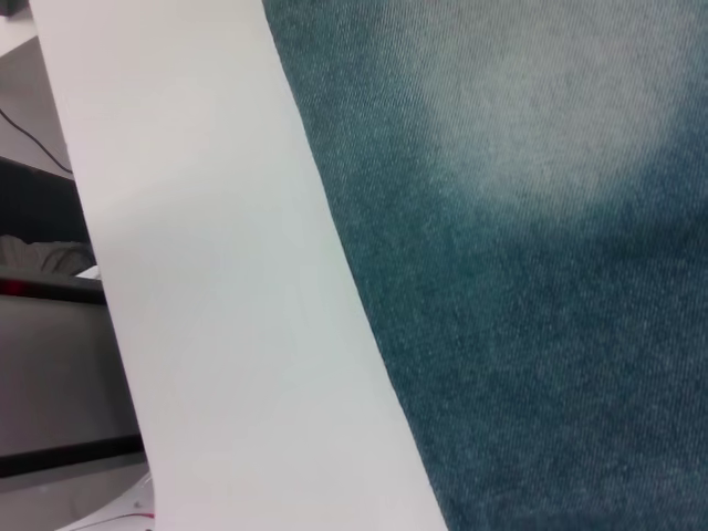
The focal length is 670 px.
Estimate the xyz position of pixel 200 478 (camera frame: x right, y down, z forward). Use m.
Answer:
(-0.057, 0.075, 0.241)

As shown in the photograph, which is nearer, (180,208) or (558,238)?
(558,238)

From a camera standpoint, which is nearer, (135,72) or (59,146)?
(135,72)

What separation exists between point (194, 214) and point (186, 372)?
2.35 inches

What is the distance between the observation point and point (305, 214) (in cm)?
23.8

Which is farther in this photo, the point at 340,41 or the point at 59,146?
the point at 59,146

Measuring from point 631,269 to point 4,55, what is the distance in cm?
56.5

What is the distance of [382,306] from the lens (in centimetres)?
22.1

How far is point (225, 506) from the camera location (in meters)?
0.24

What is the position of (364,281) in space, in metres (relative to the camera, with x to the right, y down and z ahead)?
(0.001, 0.005, 0.225)

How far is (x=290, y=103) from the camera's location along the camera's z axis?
9.69 inches

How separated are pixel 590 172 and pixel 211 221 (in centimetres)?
13.5

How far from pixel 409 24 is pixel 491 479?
0.15m

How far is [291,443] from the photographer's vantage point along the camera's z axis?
22.9cm

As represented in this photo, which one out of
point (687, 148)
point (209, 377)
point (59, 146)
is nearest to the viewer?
point (687, 148)

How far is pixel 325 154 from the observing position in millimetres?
236

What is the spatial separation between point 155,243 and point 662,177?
0.591 ft

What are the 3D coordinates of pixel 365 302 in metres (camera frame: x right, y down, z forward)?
(0.002, 0.012, 0.223)

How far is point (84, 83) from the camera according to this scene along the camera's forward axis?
28.6 cm

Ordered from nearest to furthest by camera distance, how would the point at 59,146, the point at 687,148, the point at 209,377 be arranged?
the point at 687,148 → the point at 209,377 → the point at 59,146

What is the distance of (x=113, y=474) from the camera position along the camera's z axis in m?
0.56

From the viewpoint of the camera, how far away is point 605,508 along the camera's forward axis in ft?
0.62

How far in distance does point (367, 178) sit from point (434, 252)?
3.6 centimetres
